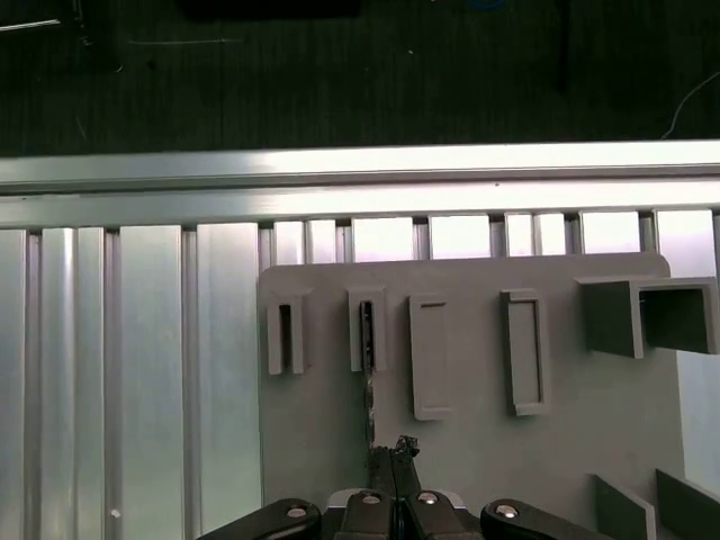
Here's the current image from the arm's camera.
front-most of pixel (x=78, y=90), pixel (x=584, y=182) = Pixel (x=584, y=182).
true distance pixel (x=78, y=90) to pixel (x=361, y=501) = 1.25 m.
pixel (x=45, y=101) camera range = 1.05 m.
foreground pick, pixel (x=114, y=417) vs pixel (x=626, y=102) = Pixel (x=114, y=417).
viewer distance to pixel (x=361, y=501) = 0.12 m.
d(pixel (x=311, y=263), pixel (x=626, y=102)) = 1.18 m.
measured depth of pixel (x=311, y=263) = 0.23 m.
